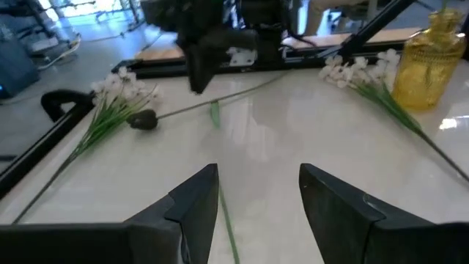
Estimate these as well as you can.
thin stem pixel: [229, 227]
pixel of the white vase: Not in frame
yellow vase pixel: [433, 50]
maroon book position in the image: Maroon book not found
